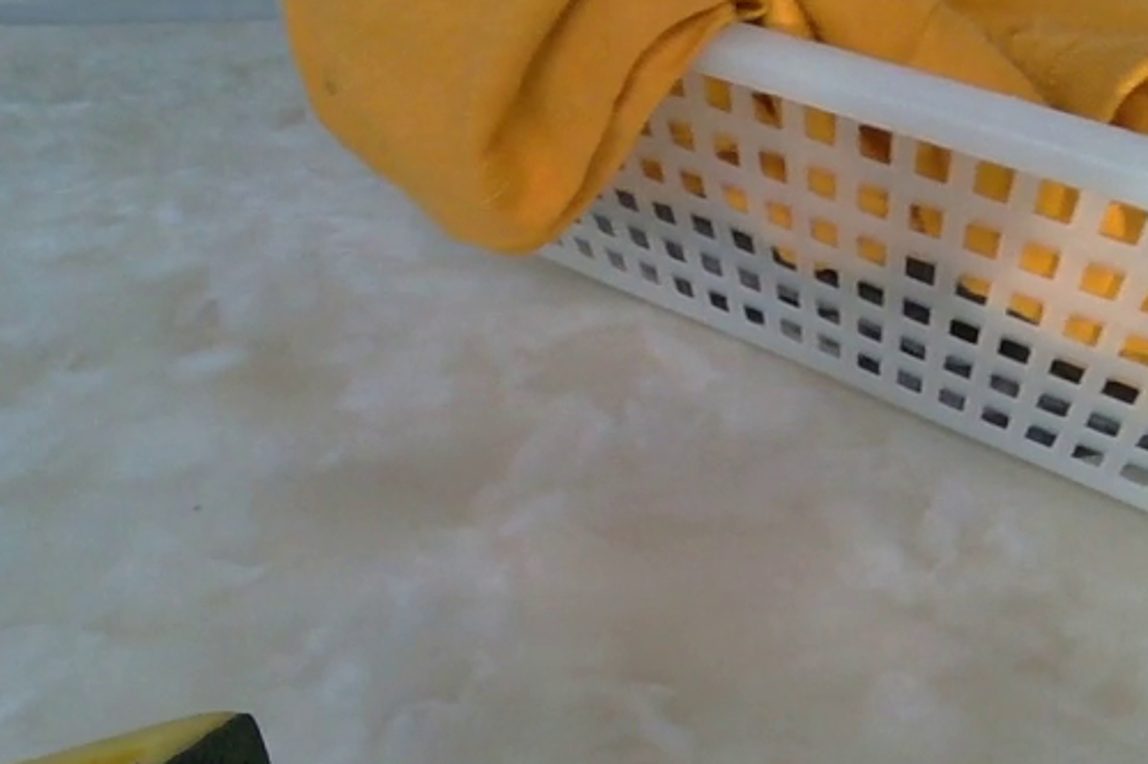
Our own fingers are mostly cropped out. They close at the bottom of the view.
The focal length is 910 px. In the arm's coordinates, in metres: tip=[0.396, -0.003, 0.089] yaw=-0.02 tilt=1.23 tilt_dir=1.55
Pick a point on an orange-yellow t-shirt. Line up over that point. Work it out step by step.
Orange-yellow t-shirt: at (507, 49)
Going straight down, the gripper lands: below the picture
Offset right in the picture ≈ -0.032 m
Offset up in the picture ≈ 0.102 m
Picture right, in the arm's axes = (cos(yaw), sin(yaw)) = (cos(-0.02), sin(-0.02)) = (1.000, -0.020)
Picture up, in the arm's axes = (-sin(yaw), cos(yaw)) = (0.020, 1.000)
Move = offset right * picture right + offset up * picture up = -0.032 * (1.000, -0.020) + 0.102 * (0.020, 1.000) = (-0.030, 0.103) m
Target = tip + move = (0.396, -0.003) + (-0.030, 0.103) = (0.366, 0.100) m
Length of the move = sqrt((-0.030)^2 + 0.103^2) = 0.107 m
Lined up to begin with (within 0.02 m)? 0.107 >= 0.02, so no
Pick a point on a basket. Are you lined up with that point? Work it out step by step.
Basket: at (1057, 295)
Going straight down, the gripper lands: below the picture
Offset right in the picture ≈ 0.061 m
Offset up in the picture ≈ 0.087 m
Picture right, in the arm's axes = (cos(yaw), sin(yaw)) = (cos(-0.02), sin(-0.02)) = (1.000, -0.020)
Picture up, in the arm's axes = (-sin(yaw), cos(yaw)) = (0.020, 1.000)
Move = offset right * picture right + offset up * picture up = 0.061 * (1.000, -0.020) + 0.087 * (0.020, 1.000) = (0.063, 0.086) m
Target = tip + move = (0.396, -0.003) + (0.063, 0.086) = (0.459, 0.083) m
Length of the move = sqrt(0.063^2 + 0.086^2) = 0.107 m
Lined up (within 0.02 m)? 0.107 >= 0.02, so no
